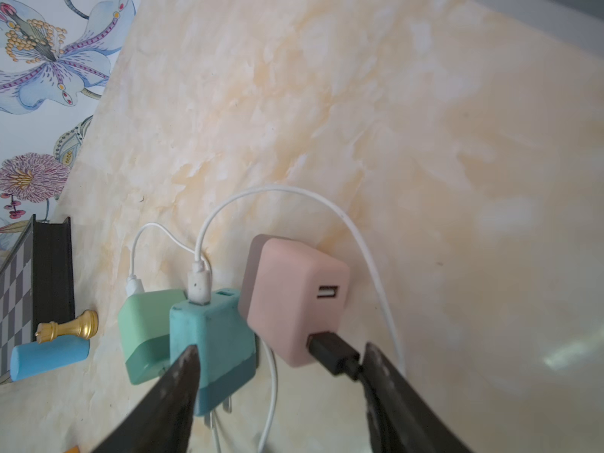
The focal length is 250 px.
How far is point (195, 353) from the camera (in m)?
0.092
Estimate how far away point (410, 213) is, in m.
0.109
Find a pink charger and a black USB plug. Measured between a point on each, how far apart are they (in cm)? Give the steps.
Pink charger: pixel (296, 300), depth ≈ 9.7 cm
Black USB plug: pixel (333, 350), depth ≈ 8.9 cm
Offset in the image plane ≈ 1.9 cm
Depth offset = 9.7 − 8.9 = 0.8 cm
Straight-line distance = √(offset in the image plane² + depth offset²) = √(1.9² + 0.8²) = 2.1 cm
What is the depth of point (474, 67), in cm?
10.1
